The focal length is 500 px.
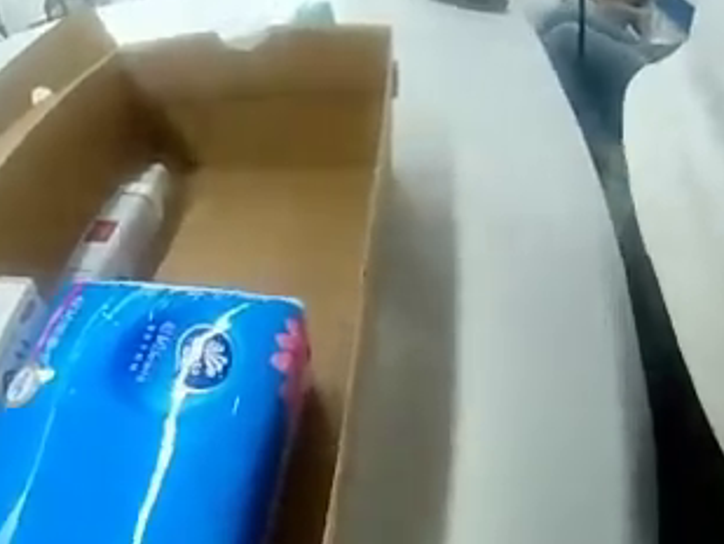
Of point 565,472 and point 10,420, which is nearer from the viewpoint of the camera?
point 10,420

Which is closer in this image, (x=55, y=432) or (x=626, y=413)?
(x=55, y=432)

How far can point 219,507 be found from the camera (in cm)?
10.9

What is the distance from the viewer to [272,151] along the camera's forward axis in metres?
0.278

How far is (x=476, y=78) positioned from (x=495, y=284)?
0.228 meters

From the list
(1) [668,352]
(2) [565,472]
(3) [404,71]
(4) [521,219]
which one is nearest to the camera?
(2) [565,472]

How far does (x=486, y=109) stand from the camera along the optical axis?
34.9cm

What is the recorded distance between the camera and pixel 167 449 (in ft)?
0.376

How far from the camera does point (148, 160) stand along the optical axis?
0.878 feet

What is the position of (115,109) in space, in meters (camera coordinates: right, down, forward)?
(-0.128, -0.095, 0.239)

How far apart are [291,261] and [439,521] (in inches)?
5.34

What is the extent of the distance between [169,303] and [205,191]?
0.143 m

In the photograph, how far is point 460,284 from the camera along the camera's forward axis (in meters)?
0.233

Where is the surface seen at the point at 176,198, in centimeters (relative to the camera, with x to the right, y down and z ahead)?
(-10.2, -4.5, 26.7)

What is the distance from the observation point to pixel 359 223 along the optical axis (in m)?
0.253

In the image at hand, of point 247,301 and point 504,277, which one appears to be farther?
point 504,277

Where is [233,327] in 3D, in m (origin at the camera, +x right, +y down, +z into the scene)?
(-0.038, 0.016, 0.142)

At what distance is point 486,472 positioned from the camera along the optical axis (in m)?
0.171

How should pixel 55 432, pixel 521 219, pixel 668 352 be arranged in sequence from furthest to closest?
pixel 521 219 → pixel 668 352 → pixel 55 432

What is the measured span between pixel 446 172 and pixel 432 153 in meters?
0.021

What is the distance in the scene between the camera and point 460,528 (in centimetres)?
15.7

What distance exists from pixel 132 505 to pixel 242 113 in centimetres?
21.7
